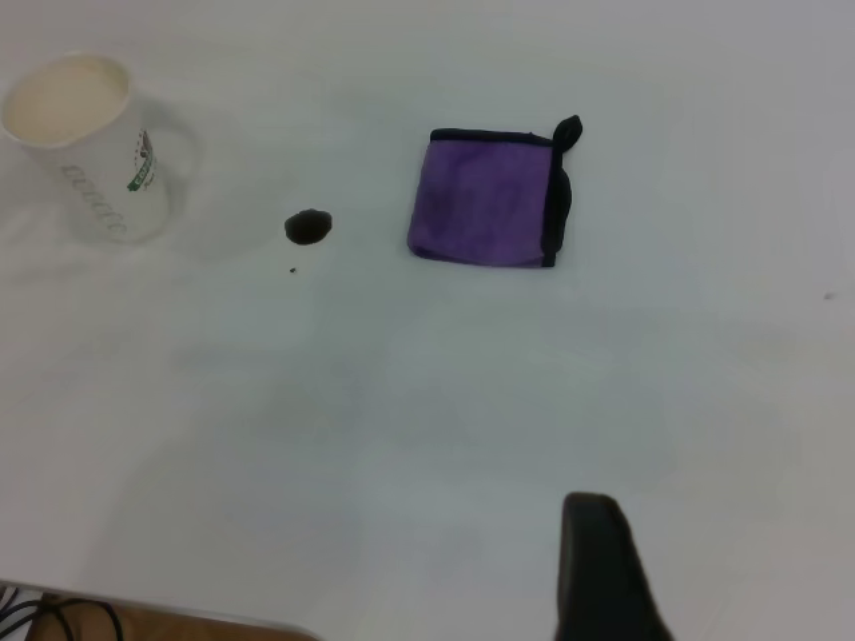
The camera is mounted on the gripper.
Guess how far the stain at column 307, row 227 is from the lens. Answer in metres. No need to be exact. Return JSON. Answer: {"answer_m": 0.61}
What width must the gripper clear to close on the purple rag (metres)? No need to be exact. Return JSON. Answer: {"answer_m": 0.11}
Ignore everything else; how wide is the stain at column 307, row 227 (metres)? No need to be exact. Return JSON. Answer: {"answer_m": 0.03}
